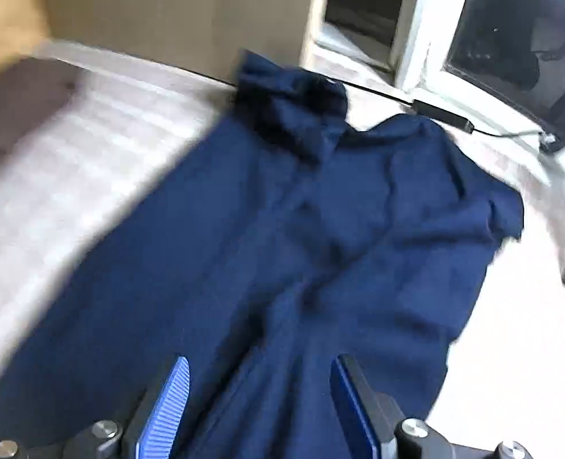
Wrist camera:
Estimate the camera's range to the spot at pixel (249, 166). [mm] Tell me briefly.

About 274 millimetres.

How far is the spot at pixel (203, 293) beyond the spot at pixel (283, 381) as seen from the camera? [mm] Tell me briefly.

Roughly 29 millimetres farther from the camera.

Is the spot at pixel (499, 336) more than 300 millimetres from where the picture was taken? Answer yes or no.

No

What's the distance to the spot at pixel (126, 426) from the camera position? [mm] Answer in a sentence.

The spot at pixel (126, 426) sits about 70 millimetres away.

From where this photo was taken, how far away is the spot at pixel (426, 181)? [mm] Answer in a sentence.

I'd say 254 millimetres.

